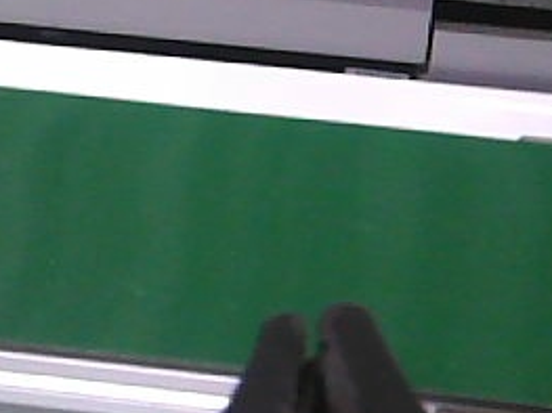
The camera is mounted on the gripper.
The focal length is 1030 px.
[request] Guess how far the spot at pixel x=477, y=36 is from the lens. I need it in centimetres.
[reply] Roughly 59.7 cm from the viewpoint.
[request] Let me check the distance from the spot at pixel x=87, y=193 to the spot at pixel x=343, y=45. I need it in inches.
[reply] I get 10.8 in.
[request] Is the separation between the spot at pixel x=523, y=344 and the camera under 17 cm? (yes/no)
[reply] no
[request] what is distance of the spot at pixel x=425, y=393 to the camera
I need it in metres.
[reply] 0.301 m or so.
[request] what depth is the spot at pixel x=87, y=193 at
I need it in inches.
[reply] I'd estimate 14.7 in.
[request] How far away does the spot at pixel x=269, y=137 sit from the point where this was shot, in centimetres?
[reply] That's 41.1 cm.
